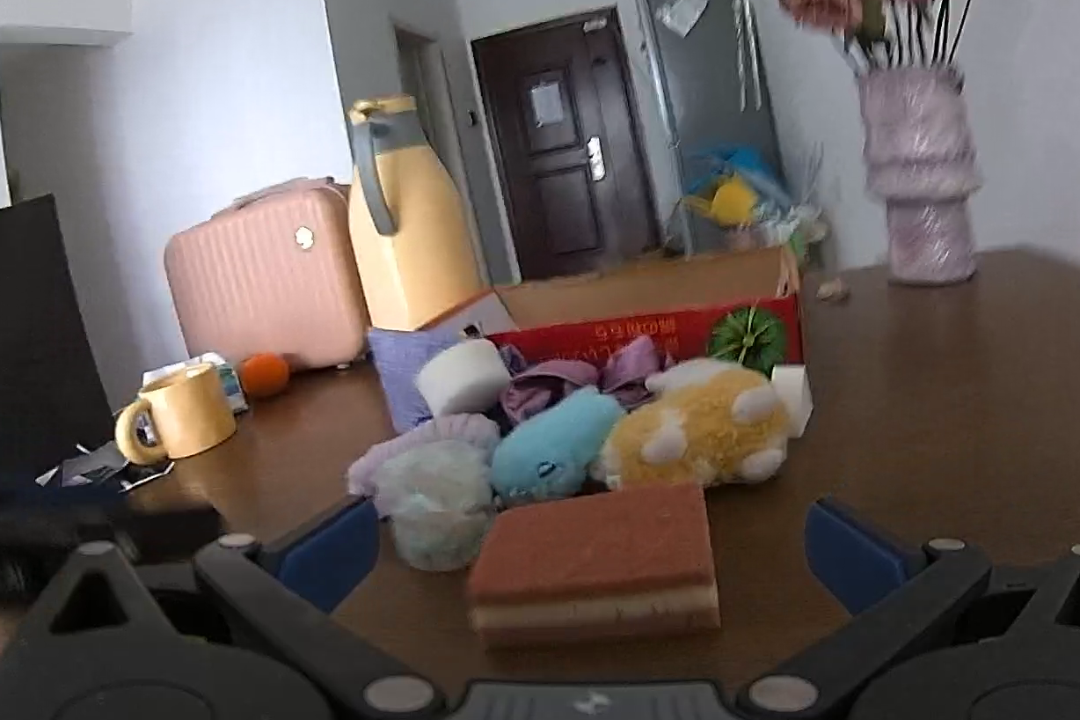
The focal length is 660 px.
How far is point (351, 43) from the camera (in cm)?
294.8
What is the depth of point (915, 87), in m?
0.587
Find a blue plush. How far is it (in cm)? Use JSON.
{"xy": [554, 448], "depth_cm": 35.1}
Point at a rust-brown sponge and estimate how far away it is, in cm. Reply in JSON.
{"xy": [594, 562], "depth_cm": 24.8}
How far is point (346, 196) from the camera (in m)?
0.797
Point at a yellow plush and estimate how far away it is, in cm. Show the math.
Position in the image: (699, 430)
Edge pixels: (615, 425), (790, 421)
Apparent span = √((790 − 615)² + (425 − 421)²) = 175 px
True span ≈ 9.1 cm
Distance = focal length × true span / apparent span = 660 × 9.1 / 175 = 34.3 cm
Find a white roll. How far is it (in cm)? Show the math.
Position in the image: (462, 378)
Edge pixels: (424, 401), (505, 361)
Apparent span = √((505 − 424)² + (401 − 361)²) = 90 px
True span ≈ 6.0 cm
Distance = focal length × true span / apparent span = 660 × 6.0 / 90 = 44.0 cm
